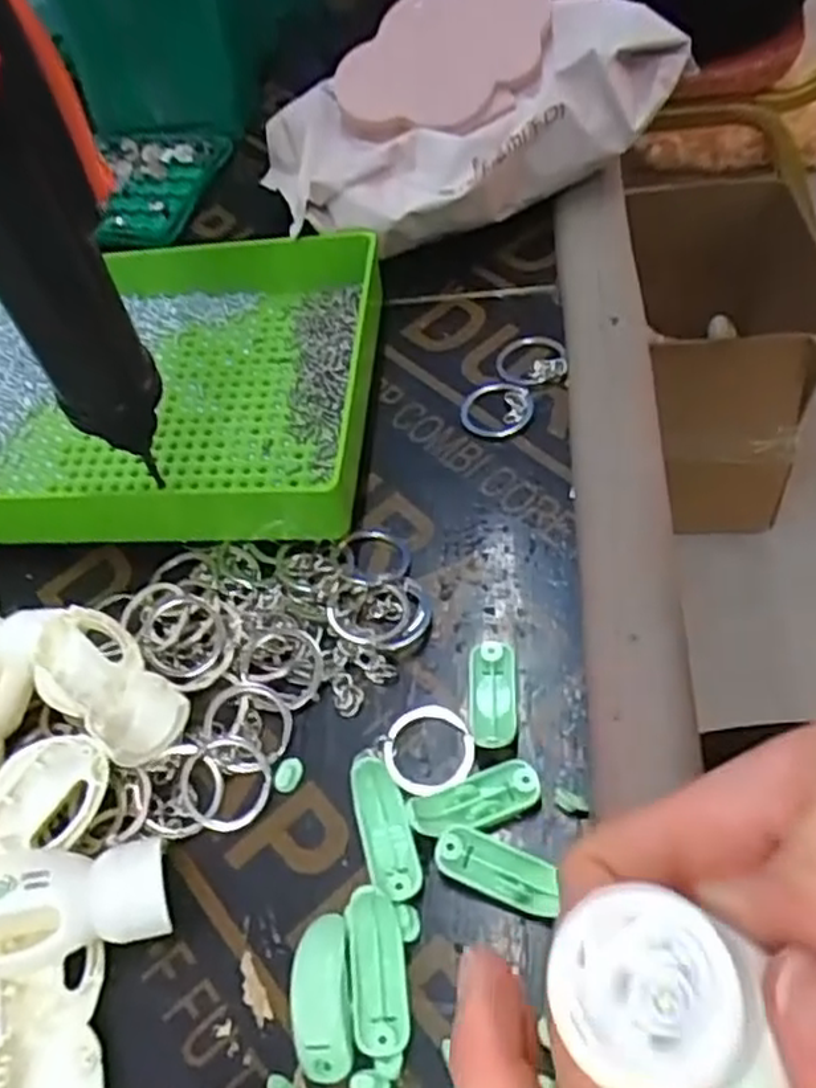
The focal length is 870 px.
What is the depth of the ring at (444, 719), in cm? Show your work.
Endpoints: (382, 750), (475, 750)
Real size ≈ 3.0 cm
Size in pixels = 475 - 382 = 93 px
Distance from the camera = focal length * real size / size in pixels = 870 * 3.0 / 93 = 28.1 cm
